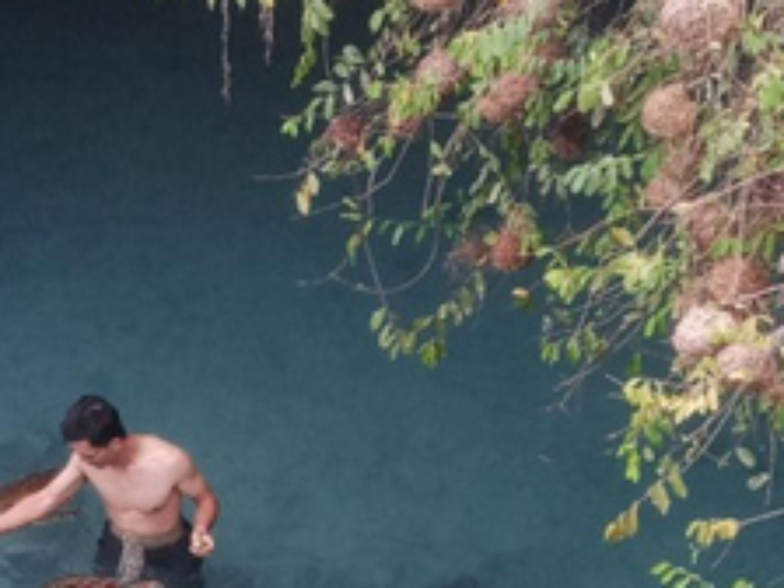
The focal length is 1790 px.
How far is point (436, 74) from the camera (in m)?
4.398
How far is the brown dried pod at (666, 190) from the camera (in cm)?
394.9
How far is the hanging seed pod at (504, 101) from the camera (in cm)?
423.0
